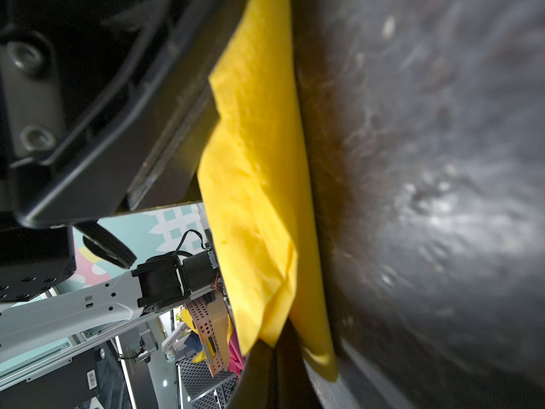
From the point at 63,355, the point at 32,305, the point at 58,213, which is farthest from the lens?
the point at 63,355

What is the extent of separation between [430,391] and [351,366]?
0.03 metres

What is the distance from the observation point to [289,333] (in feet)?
0.26

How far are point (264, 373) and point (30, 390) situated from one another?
45.24 inches

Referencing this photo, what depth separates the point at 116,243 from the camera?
0.406 feet

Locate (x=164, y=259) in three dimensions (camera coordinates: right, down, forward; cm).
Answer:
(-19.2, 9.0, 41.4)

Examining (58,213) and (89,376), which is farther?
(89,376)

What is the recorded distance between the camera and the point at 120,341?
0.83m

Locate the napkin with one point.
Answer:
(255, 177)

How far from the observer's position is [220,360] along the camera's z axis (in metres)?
0.77

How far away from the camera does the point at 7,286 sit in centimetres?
14.9

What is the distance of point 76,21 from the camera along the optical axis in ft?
0.20

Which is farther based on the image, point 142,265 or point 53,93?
point 142,265

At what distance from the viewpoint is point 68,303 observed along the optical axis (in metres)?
0.32

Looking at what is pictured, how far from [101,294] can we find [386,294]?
418mm

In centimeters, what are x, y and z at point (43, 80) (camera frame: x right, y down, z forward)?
(-6.2, -3.2, 6.2)

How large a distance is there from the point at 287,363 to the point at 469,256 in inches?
2.22

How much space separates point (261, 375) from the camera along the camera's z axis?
6.5 centimetres
